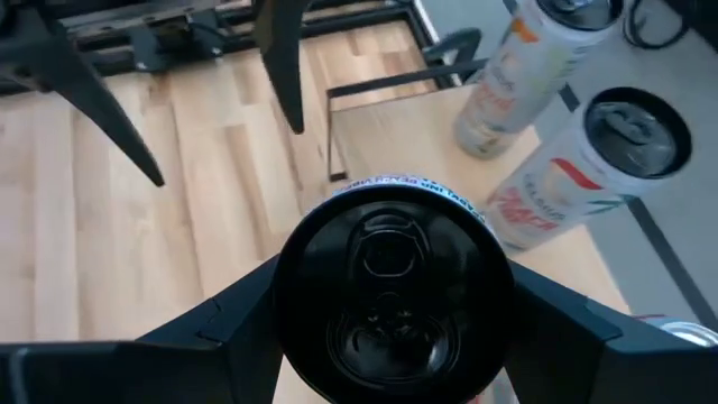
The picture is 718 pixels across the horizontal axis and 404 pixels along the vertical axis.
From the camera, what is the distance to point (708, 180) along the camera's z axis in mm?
1519

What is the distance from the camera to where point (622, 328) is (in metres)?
0.063

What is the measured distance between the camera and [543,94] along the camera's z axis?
26.0 centimetres

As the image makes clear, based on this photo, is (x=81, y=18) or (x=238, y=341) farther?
(x=81, y=18)

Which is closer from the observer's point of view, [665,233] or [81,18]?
[81,18]

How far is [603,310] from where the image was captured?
7.0cm

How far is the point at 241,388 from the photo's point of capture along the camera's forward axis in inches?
2.69

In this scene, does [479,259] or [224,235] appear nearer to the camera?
[479,259]

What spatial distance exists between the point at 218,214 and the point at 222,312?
0.429m

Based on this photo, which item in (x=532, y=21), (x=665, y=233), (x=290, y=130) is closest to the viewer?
(x=532, y=21)

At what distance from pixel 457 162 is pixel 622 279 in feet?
4.494

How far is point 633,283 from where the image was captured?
1338 mm

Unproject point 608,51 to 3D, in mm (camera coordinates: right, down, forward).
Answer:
(1226, -746, 1758)

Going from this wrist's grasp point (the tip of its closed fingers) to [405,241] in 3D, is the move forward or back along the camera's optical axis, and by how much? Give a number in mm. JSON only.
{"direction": "back", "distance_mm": 24}

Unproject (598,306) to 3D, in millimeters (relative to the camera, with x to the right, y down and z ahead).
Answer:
(48, 20, 72)

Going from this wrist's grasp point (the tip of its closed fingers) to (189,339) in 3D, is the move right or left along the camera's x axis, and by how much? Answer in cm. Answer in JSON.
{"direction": "left", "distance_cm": 3.8}

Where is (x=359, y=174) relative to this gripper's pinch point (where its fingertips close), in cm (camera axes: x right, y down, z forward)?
(-0.8, -4.6, 22.9)

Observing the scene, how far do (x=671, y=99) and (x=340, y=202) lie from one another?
2.198 m

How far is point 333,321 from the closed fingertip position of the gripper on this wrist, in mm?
29

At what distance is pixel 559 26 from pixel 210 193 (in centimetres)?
42.0

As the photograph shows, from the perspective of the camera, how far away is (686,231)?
142.8 centimetres

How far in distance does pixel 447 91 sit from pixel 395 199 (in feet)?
1.073

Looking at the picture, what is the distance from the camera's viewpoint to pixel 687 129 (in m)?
0.183

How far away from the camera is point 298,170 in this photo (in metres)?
0.500

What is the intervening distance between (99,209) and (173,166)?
0.104 metres

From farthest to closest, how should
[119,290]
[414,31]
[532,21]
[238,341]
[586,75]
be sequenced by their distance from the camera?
[586,75], [414,31], [119,290], [532,21], [238,341]

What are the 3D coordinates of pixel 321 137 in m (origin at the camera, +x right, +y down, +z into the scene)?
(-0.050, -0.095, 0.520)
